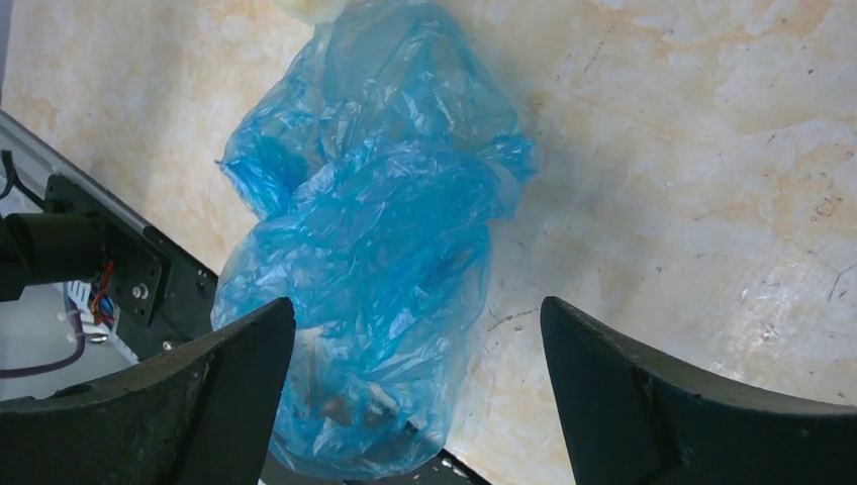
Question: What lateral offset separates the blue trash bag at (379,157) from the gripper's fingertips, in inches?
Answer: 0.8 in to the left.

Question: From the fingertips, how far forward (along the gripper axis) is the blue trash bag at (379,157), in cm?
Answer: 8.4 cm.

